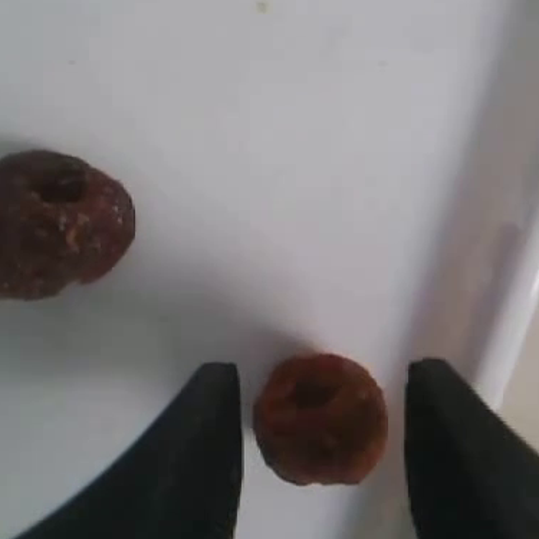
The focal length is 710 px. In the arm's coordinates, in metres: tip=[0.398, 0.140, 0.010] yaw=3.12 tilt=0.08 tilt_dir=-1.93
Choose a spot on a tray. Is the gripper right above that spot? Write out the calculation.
Tray: pixel (342, 99)
Spot straight below the gripper: (322, 374)
Gap right in the picture: about 0.003 m
Gap up in the picture: about 0.050 m
Picture right, in the arm's axes = (cos(yaw), sin(yaw)) = (cos(3.12), sin(3.12)) = (-1.000, 0.022)
Picture up, in the arm's axes = (-sin(yaw), cos(yaw)) = (-0.022, -1.000)
Move = gap right * picture right + gap up * picture up = 0.003 * (-1.000, 0.022) + 0.050 * (-0.022, -1.000) = (-0.004, -0.050) m
New position = tip + move = (0.398, 0.140) + (-0.004, -0.050) = (0.394, 0.090) m
Distance to move = sqrt((-0.004)^2 + (-0.050)^2) = 0.050 m
Lined up (within 0.02 m)? 0.050 >= 0.02, so no
